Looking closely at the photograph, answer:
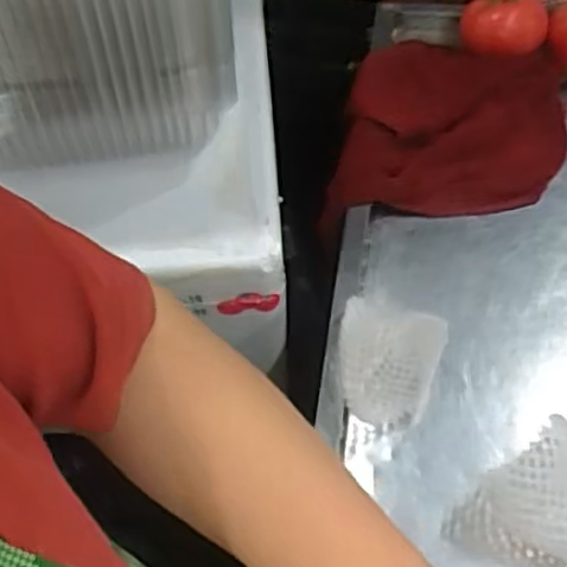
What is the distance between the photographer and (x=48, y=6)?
60.2 cm

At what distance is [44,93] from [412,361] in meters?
0.376

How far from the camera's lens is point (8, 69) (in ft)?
2.099

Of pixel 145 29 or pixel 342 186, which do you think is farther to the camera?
pixel 342 186

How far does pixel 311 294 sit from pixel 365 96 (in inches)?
11.70

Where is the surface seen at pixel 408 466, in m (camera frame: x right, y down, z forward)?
(0.099, 0.145, 0.624)

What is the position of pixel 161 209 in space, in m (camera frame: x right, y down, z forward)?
(-0.109, -0.066, 0.712)

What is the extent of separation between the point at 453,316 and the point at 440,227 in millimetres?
103

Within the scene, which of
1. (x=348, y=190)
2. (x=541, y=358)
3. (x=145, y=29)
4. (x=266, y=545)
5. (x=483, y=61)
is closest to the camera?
(x=266, y=545)

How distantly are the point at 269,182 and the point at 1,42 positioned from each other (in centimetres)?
25.1

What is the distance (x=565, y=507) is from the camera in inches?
21.76

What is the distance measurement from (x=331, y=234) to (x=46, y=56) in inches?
11.58

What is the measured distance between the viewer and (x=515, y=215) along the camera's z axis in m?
0.775

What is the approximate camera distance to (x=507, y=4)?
856 mm

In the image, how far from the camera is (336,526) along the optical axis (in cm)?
35.0

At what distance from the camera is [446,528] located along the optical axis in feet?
1.964

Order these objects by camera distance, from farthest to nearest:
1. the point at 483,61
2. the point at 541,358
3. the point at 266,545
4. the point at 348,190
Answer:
the point at 483,61
the point at 348,190
the point at 541,358
the point at 266,545

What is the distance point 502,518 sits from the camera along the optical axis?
55.3cm

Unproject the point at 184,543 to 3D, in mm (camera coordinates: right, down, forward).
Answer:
(-82, 215, 637)

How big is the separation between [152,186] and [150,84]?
0.323 ft

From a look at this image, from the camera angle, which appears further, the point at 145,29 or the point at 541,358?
the point at 541,358

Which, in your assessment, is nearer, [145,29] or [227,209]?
[145,29]

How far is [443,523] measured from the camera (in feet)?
1.961
